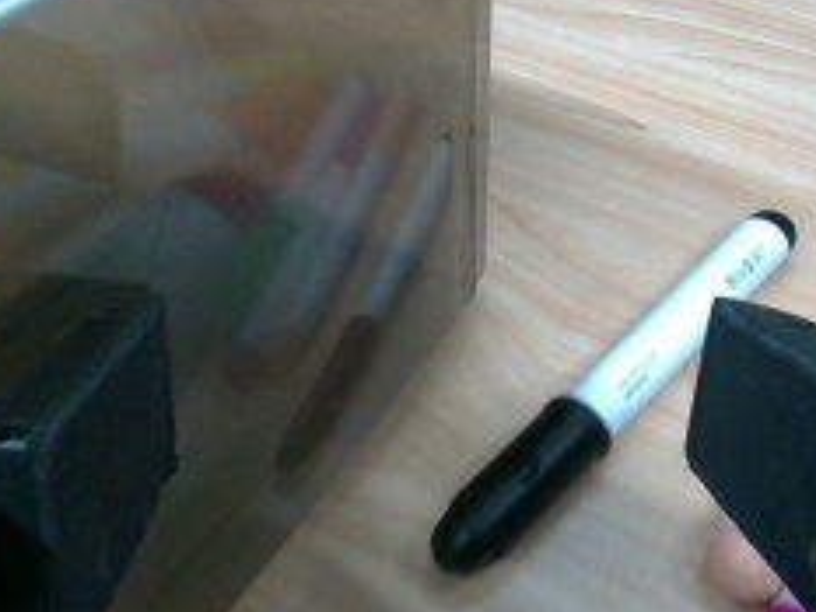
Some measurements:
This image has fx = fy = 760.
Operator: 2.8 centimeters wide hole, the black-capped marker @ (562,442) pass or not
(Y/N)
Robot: Y
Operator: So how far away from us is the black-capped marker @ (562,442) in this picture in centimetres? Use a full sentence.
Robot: The black-capped marker @ (562,442) has a depth from the camera of 16.3 centimeters.
